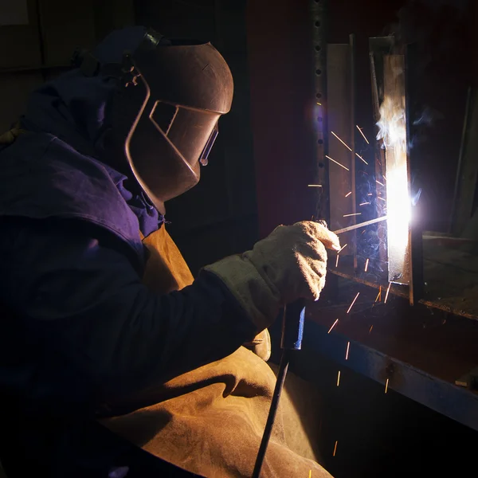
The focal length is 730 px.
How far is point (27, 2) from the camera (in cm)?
165.1
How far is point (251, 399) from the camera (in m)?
1.340
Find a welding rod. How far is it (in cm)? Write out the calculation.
Position in the image: (360, 225)
Edges: (334, 233), (385, 217)
Size in the image = √((385 − 334)² + (233 − 217)²) = 53 px
Actual size ≈ 9.7 cm
Depth = focal length × actual size / size in the image = 730 × 9.7 / 53 = 133.6 cm
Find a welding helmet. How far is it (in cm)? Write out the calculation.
Position in the image: (170, 111)
Edges: (158, 209), (178, 40)
Size in the image = √((178 − 158)² + (209 − 40)²) = 170 px
Actual size ≈ 27.1 cm
Depth = focal length × actual size / size in the image = 730 × 27.1 / 170 = 116.4 cm
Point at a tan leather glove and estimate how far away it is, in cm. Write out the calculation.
Position in the image: (279, 270)
Edges: (234, 295), (334, 235)
Size in the image = √((334 − 234)² + (295 − 235)²) = 117 px
Actual size ≈ 17.6 cm
Depth = focal length × actual size / size in the image = 730 × 17.6 / 117 = 109.8 cm
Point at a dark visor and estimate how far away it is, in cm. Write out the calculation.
Position in the image: (209, 146)
Edges: (201, 163), (217, 123)
Size in the image = √((217 − 201)² + (163 − 123)²) = 43 px
Actual size ≈ 7.7 cm
Depth = focal length × actual size / size in the image = 730 × 7.7 / 43 = 130.7 cm
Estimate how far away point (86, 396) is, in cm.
102.2
